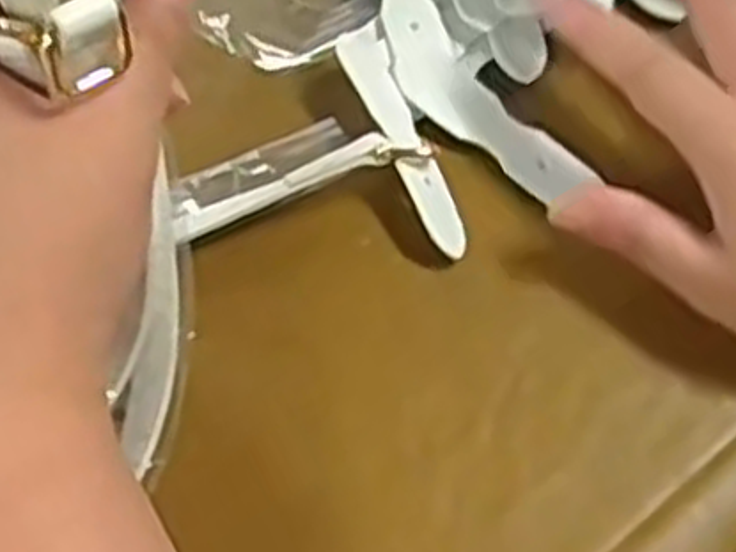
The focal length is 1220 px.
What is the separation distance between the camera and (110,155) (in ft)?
1.007

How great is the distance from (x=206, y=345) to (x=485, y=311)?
0.089 metres

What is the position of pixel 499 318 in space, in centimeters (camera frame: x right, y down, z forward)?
(4.2, 1.4, 39.2)

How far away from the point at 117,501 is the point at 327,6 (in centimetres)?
22.2

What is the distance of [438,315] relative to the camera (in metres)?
0.392

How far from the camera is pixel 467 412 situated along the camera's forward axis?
1.231ft

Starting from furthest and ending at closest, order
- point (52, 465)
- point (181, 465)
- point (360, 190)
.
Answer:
point (360, 190) > point (181, 465) > point (52, 465)

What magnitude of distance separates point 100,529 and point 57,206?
0.257 ft

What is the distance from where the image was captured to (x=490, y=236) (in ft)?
1.328

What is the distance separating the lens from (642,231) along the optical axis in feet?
1.216

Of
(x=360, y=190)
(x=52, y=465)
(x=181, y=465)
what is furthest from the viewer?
(x=360, y=190)

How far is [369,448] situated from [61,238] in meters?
0.120

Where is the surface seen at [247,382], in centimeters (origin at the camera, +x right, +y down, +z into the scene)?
(-3.7, 3.3, 38.3)

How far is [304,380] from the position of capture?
383mm

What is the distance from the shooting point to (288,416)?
37.8 centimetres

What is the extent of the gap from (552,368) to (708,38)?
0.371 ft

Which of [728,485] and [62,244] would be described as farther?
[728,485]

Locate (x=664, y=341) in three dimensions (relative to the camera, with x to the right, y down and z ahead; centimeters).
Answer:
(9.6, 2.1, 39.0)

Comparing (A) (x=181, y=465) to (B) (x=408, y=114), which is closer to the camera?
(A) (x=181, y=465)

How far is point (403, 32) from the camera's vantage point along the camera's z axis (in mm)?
435

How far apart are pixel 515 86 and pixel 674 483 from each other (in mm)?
152

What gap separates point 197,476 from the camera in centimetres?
36.8
